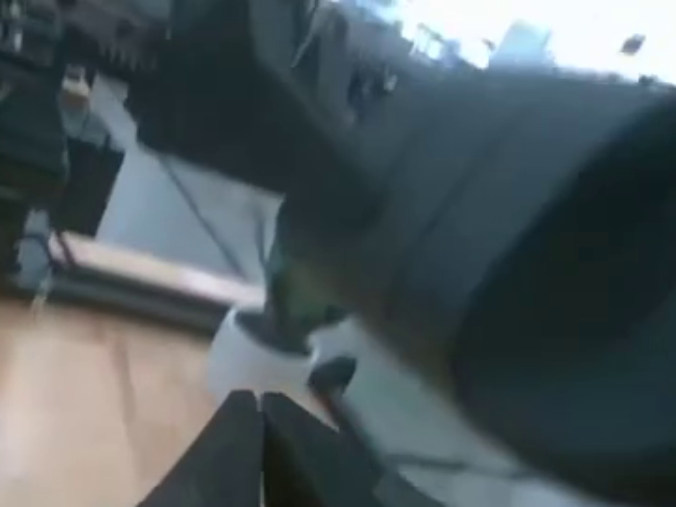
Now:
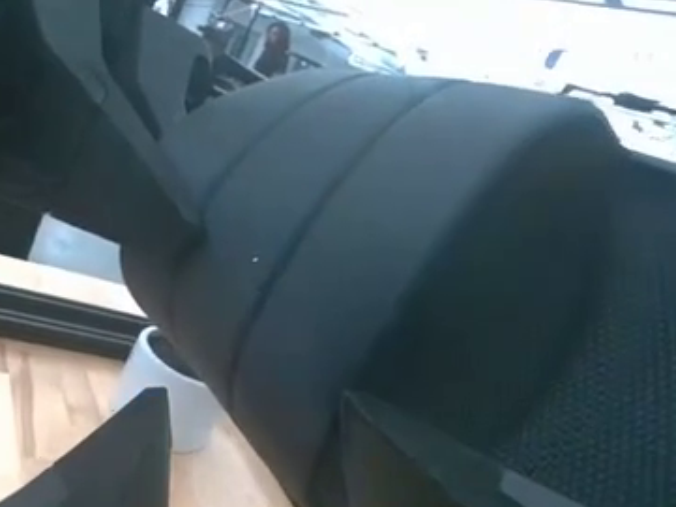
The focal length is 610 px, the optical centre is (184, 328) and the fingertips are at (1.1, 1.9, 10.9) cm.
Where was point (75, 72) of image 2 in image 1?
[284, 79]
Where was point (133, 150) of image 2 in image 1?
[324, 134]
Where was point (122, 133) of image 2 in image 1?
[315, 122]
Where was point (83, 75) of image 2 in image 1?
[289, 82]
